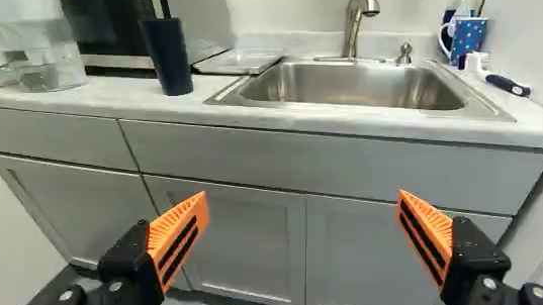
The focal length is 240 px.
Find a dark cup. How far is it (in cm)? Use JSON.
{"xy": [168, 56], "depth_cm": 53.9}
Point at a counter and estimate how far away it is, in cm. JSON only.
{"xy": [353, 126], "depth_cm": 47.2}
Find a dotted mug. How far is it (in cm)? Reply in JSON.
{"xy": [469, 37], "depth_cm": 73.5}
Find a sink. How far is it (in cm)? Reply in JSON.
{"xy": [371, 84], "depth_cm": 86.1}
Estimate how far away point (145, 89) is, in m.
0.631
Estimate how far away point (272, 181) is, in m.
0.564
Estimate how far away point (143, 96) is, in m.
0.589
